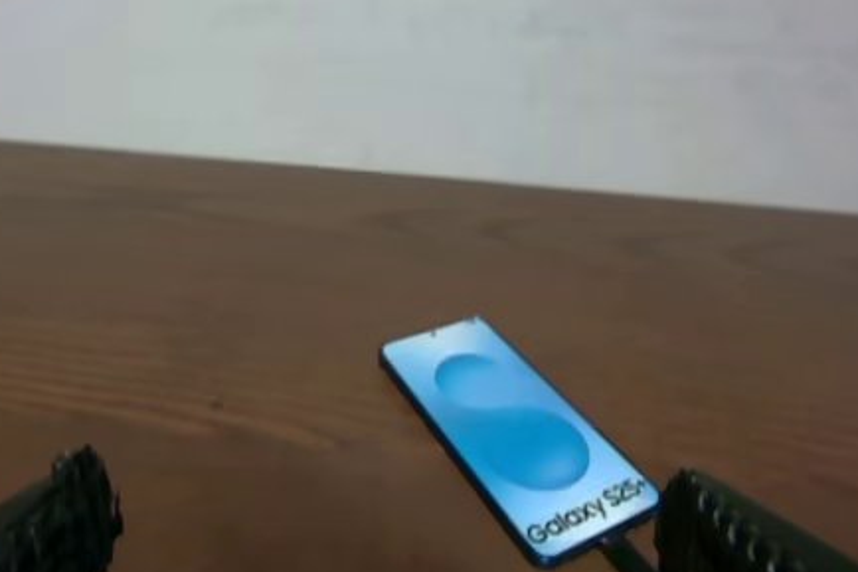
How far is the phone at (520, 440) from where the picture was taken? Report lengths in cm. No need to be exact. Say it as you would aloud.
Thirty-two centimetres
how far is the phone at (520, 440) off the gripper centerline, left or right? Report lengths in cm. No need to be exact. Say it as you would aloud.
Right: seven centimetres
